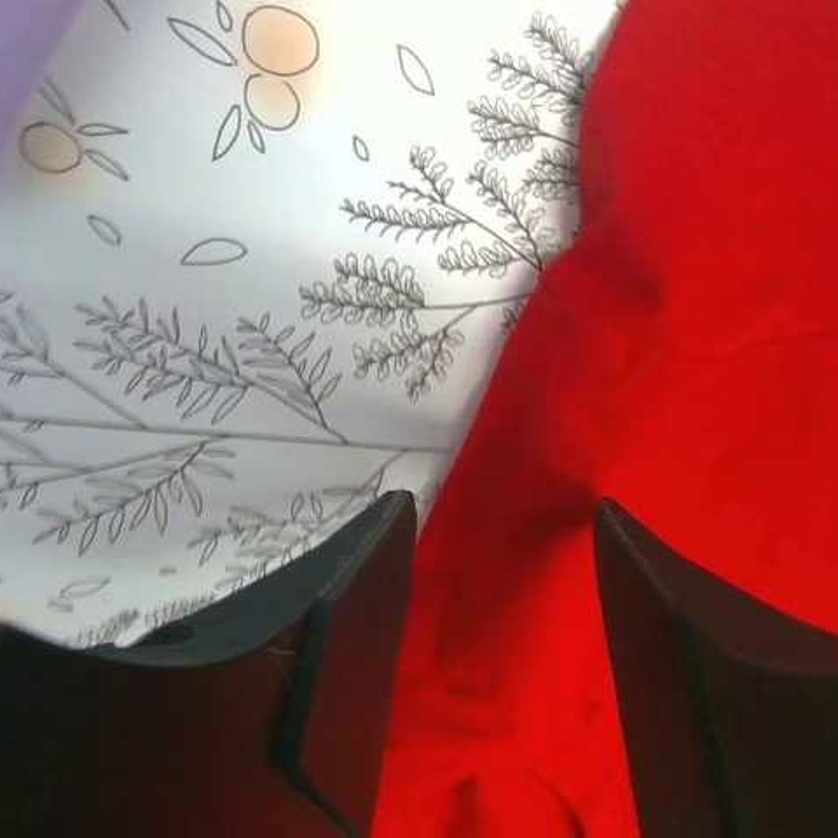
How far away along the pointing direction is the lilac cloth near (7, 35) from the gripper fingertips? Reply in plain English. Something like 0.023 meters.
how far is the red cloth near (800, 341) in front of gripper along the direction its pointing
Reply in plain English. That'd be 0.049 meters.
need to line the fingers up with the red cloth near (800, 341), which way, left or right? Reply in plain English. Going by the photo, right.
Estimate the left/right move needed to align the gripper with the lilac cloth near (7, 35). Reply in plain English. Roughly 0.070 meters left.
